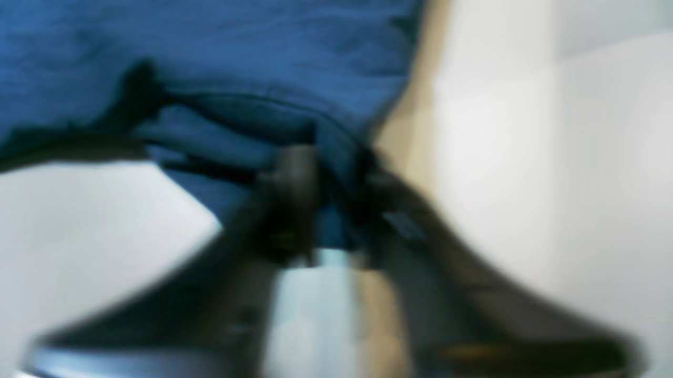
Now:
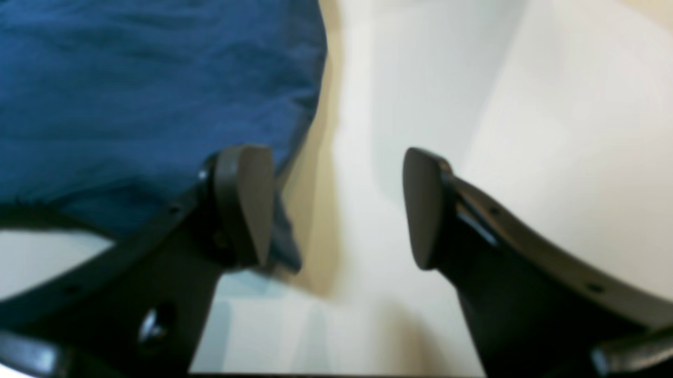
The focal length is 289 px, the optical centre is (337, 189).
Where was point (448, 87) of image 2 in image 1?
[663, 204]
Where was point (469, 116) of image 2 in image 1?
out of view
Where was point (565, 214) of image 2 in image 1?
out of view
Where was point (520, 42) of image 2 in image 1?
out of view
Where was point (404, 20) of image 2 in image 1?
[568, 74]
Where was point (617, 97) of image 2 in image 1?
out of view
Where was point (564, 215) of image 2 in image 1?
out of view
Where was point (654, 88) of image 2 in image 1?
out of view
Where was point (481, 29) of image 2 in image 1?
out of view
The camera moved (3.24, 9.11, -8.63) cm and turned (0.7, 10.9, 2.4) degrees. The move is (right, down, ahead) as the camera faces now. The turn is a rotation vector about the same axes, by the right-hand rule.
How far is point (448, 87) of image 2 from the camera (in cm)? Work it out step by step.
Same point in image 1: (663, 204)
Lens distortion: too large to triangulate
Estimated depth ≈ 24.9 cm
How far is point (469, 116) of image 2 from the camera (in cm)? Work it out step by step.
Same point in image 1: out of view, so can't triangulate
Estimated depth ≈ 24.1 cm
